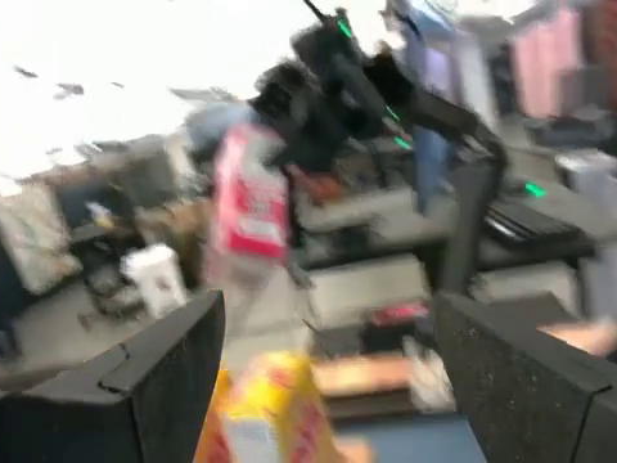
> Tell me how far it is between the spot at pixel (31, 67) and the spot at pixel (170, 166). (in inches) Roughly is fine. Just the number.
64
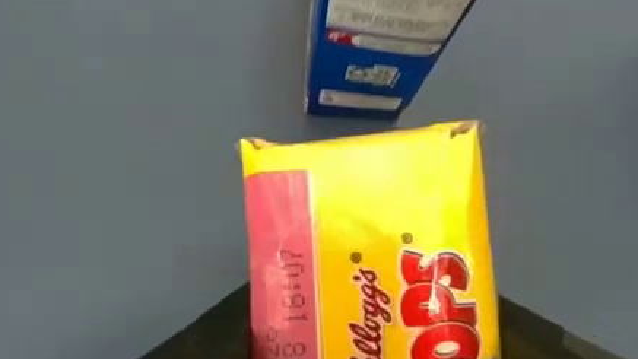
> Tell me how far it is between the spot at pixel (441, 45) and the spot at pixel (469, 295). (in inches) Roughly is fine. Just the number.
4
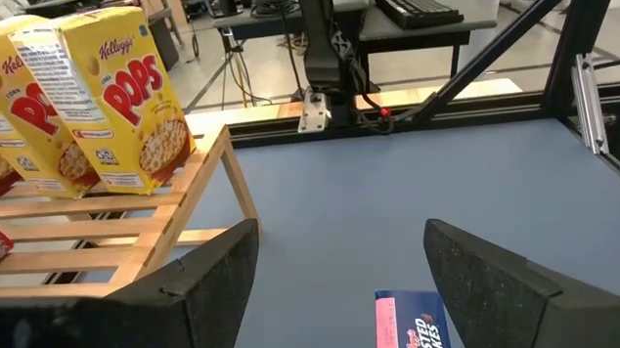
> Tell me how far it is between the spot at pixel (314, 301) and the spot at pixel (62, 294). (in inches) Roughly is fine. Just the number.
9
